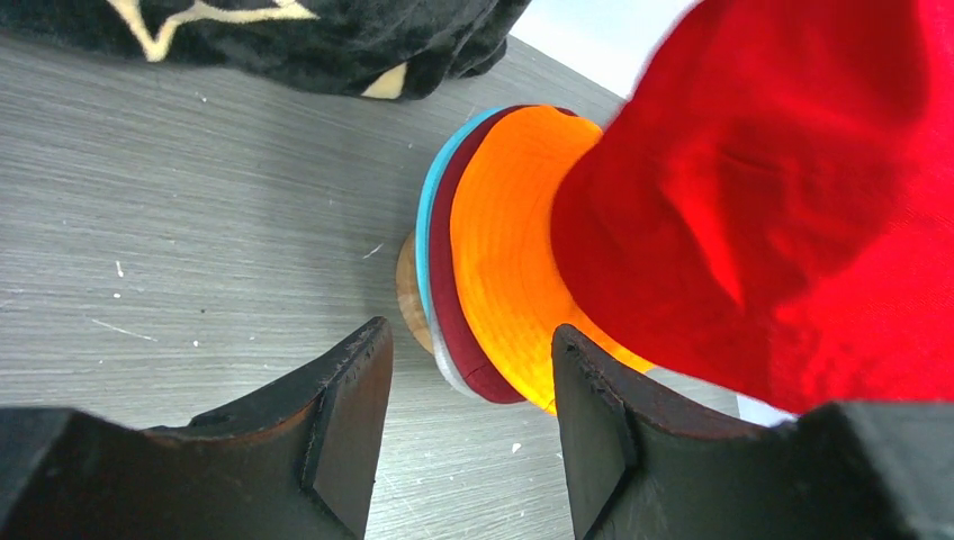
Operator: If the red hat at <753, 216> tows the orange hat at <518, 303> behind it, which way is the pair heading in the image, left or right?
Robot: right
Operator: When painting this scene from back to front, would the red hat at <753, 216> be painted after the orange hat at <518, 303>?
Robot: yes
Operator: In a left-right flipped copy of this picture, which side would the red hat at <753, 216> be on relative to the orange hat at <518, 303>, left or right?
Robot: left
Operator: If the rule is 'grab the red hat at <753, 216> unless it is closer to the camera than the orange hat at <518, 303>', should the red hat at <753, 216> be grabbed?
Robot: no
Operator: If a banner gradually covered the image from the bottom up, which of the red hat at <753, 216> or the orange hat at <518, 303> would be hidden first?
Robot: the orange hat
